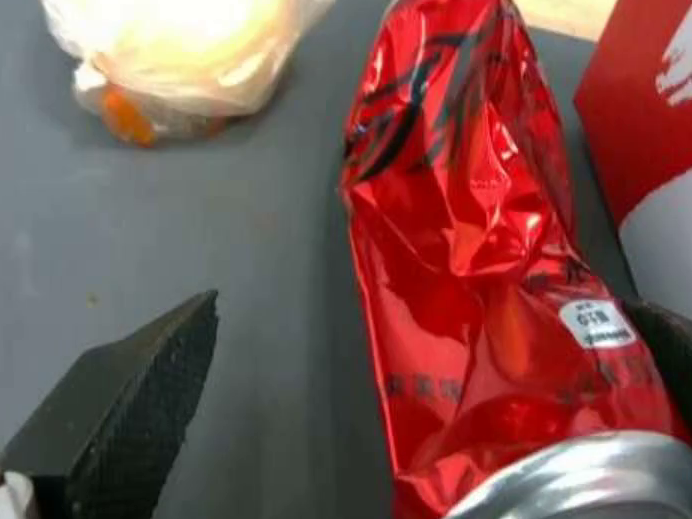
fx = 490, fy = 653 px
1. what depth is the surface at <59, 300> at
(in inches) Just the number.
5.5
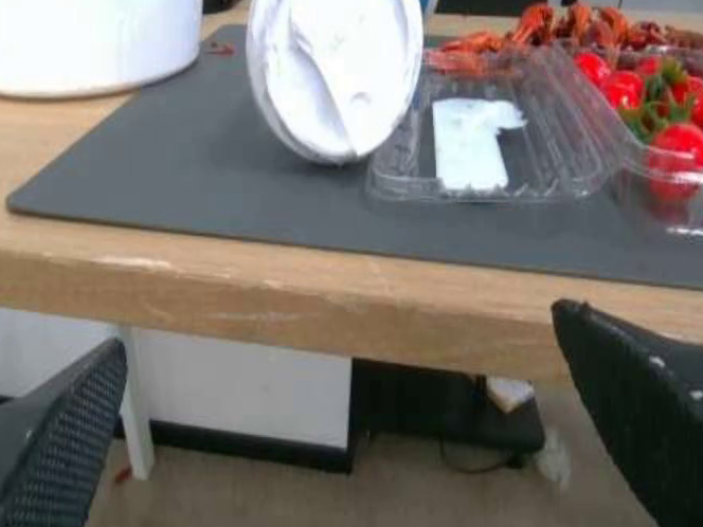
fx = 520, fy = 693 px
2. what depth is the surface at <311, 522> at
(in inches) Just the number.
39.3
